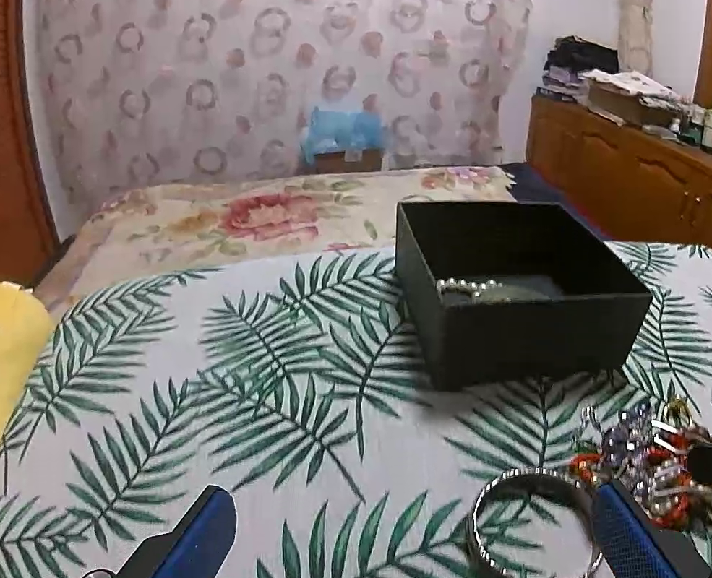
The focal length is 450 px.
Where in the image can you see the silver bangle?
[535, 532]

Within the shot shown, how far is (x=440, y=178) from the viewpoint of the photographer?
1.396 metres

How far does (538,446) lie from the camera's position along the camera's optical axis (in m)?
0.197

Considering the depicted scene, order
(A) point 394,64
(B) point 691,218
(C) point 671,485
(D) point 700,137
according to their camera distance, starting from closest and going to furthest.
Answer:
1. (C) point 671,485
2. (B) point 691,218
3. (D) point 700,137
4. (A) point 394,64

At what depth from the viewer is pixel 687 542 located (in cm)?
6.2

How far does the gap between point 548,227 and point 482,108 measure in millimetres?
1999

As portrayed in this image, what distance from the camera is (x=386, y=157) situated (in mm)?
2137

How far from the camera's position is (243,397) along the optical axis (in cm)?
23.4

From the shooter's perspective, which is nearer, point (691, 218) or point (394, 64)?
point (691, 218)

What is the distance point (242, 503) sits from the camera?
0.178 metres

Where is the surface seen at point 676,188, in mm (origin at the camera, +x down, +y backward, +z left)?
(-413, -1261, -1108)

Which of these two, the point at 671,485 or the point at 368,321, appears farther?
the point at 368,321

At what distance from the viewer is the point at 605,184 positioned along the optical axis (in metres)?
1.650

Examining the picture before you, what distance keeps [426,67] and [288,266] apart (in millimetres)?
1950

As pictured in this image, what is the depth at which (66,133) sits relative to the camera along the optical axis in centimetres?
172.3

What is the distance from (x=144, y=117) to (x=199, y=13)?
532 mm

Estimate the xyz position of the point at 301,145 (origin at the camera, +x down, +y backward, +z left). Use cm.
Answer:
(-68.9, -204.9, 27.2)

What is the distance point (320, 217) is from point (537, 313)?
3.223 feet
